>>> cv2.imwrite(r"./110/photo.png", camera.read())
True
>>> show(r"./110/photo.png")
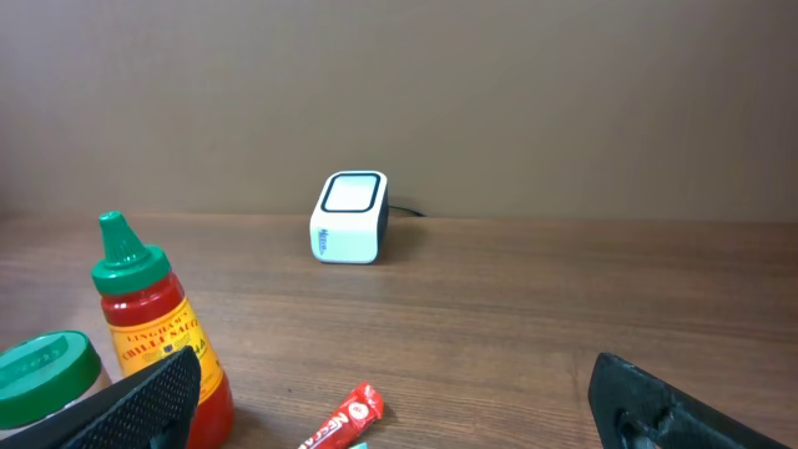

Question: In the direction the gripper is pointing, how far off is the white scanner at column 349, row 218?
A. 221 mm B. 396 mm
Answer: B. 396 mm

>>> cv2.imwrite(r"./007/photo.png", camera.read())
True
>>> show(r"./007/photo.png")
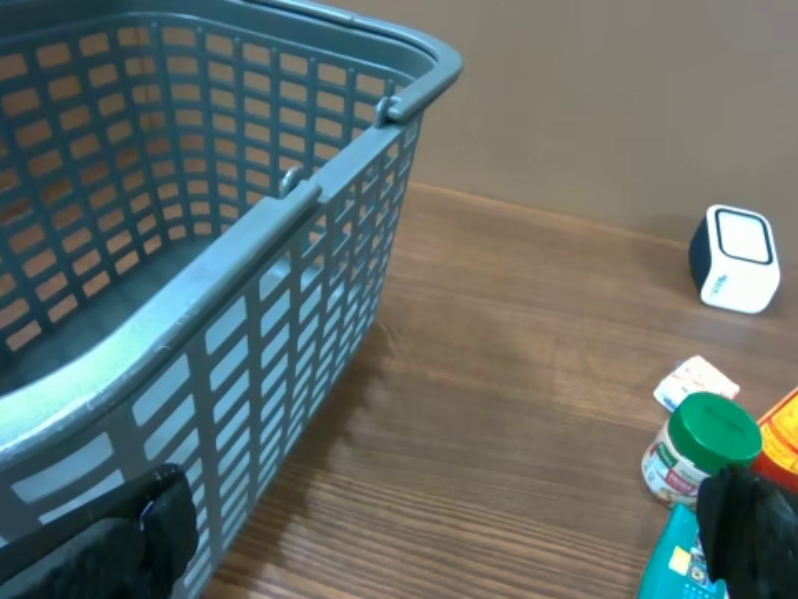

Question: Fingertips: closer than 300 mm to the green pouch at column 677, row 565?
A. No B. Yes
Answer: A. No

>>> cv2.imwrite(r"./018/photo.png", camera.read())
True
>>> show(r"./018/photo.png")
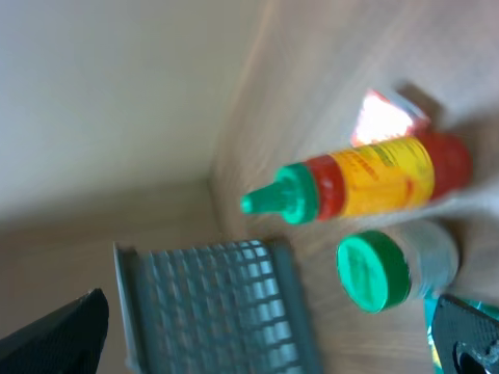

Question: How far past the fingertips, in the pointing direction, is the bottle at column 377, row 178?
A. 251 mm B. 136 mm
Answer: B. 136 mm

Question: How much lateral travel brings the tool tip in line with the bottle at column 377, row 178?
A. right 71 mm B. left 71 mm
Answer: A. right 71 mm

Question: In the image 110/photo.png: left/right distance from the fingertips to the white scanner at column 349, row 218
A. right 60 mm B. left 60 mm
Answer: B. left 60 mm

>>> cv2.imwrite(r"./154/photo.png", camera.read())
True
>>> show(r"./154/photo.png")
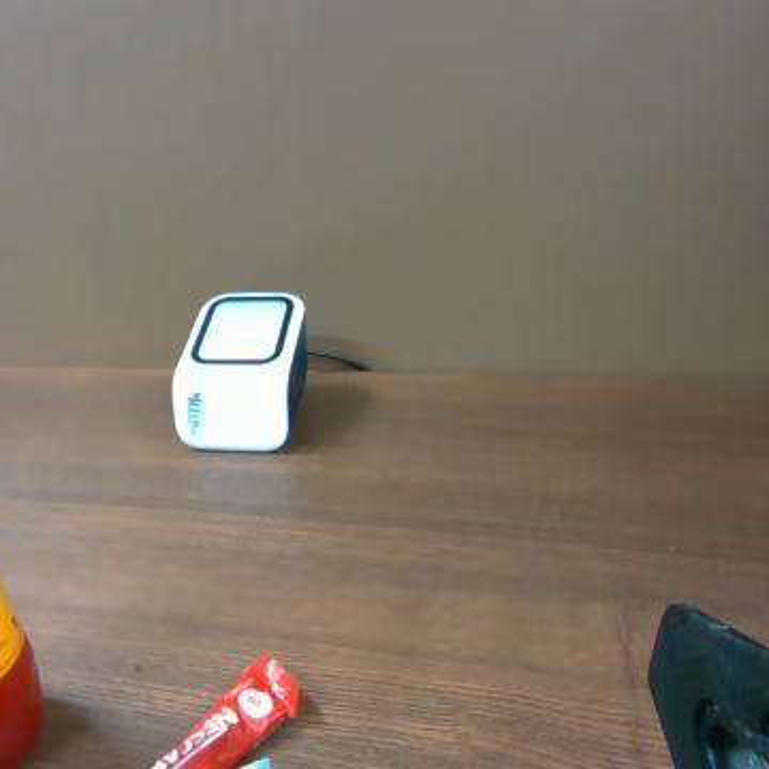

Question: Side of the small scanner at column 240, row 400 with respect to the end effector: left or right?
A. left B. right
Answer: A. left

